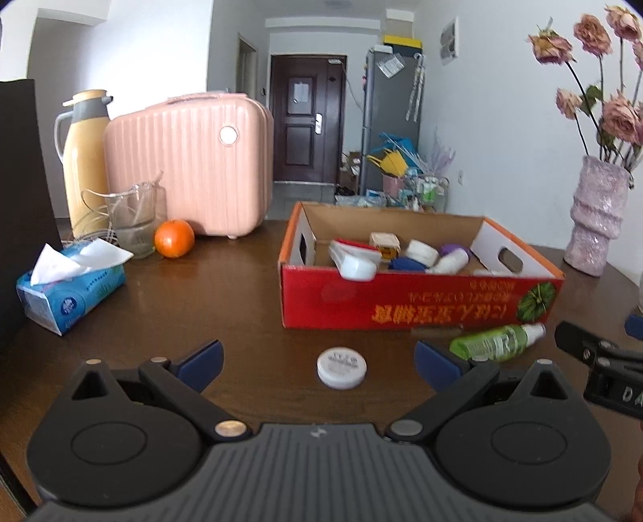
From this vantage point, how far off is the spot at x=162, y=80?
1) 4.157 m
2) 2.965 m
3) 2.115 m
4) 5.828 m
3
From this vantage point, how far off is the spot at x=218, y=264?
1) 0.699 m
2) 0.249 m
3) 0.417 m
3
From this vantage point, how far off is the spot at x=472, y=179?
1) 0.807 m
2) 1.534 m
2
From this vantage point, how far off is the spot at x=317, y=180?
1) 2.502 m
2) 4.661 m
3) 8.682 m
2
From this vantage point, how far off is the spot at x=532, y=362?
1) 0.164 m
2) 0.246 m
2
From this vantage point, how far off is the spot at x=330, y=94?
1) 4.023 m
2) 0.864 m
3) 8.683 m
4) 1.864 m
1
